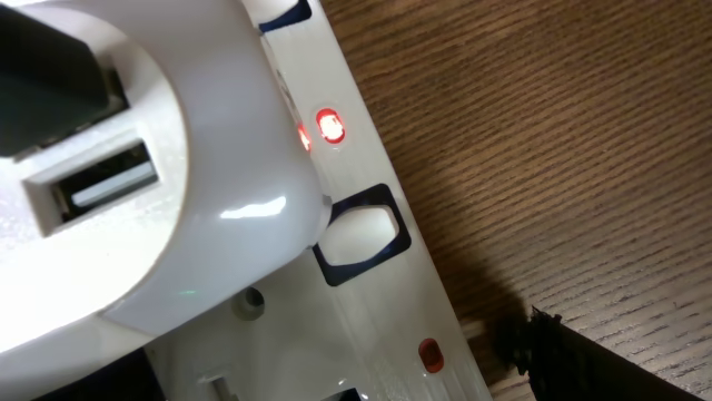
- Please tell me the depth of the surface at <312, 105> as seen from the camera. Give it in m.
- About 0.08 m
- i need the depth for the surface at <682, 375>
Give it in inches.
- About 4 in
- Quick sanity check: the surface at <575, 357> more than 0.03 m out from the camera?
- Yes
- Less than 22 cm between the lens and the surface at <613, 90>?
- Yes
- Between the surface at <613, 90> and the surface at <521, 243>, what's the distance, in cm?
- About 5 cm
